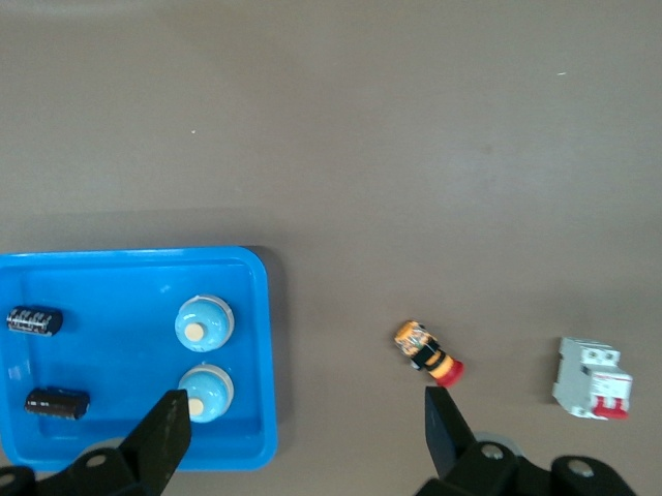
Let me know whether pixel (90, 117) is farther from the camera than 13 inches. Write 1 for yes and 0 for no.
1
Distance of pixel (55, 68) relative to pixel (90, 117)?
2.5 inches
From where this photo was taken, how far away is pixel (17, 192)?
The camera is 18.2 inches from pixel (17, 192).
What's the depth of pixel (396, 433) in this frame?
Close to 18.8 inches.
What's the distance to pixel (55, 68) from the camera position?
About 17.4 inches from the camera.
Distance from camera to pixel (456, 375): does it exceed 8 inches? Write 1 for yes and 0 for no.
1
